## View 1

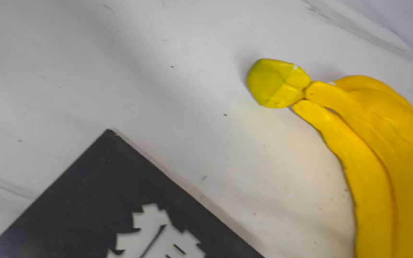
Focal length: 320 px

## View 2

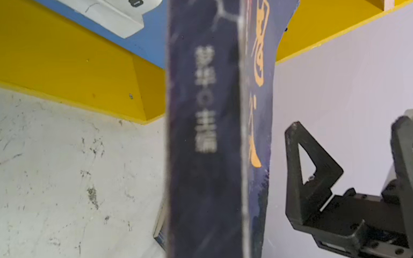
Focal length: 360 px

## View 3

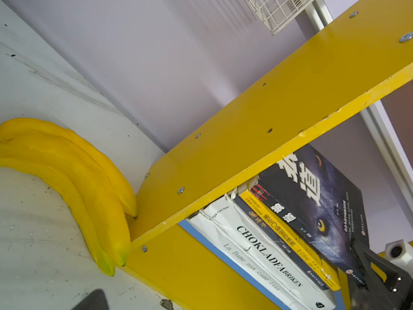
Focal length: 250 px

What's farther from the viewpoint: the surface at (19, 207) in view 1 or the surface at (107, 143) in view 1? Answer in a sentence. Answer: Given the surface at (19, 207) in view 1 and the surface at (107, 143) in view 1, the farther one from the lens is the surface at (107, 143) in view 1.
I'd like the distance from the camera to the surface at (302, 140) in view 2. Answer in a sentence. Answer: The camera sees the surface at (302, 140) in view 2 at a depth of 304 millimetres.
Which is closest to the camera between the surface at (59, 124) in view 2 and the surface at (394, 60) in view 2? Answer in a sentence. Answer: In the comparison between the surface at (59, 124) in view 2 and the surface at (394, 60) in view 2, the closer to the camera is the surface at (59, 124) in view 2.
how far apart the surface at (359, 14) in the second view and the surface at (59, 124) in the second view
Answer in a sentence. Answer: The real-world distance between the surface at (359, 14) in the second view and the surface at (59, 124) in the second view is approximately 407 millimetres.
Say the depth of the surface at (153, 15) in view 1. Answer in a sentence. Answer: The distance from the camera to the surface at (153, 15) in view 1 is 288 millimetres.
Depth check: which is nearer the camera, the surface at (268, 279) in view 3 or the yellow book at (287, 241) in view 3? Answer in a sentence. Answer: Of the surface at (268, 279) in view 3 and the yellow book at (287, 241) in view 3, the camera is closer to the yellow book at (287, 241) in view 3.
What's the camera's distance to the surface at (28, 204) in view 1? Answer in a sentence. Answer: The depth of the surface at (28, 204) in view 1 is 173 millimetres.
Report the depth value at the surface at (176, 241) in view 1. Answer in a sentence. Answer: Looking through the camera, the surface at (176, 241) in view 1 is about 184 millimetres away.
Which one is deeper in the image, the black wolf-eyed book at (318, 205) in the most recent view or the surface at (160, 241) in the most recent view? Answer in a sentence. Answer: Of the two, the surface at (160, 241) in the most recent view and the black wolf-eyed book at (318, 205) in the most recent view, the farther is the surface at (160, 241) in the most recent view.
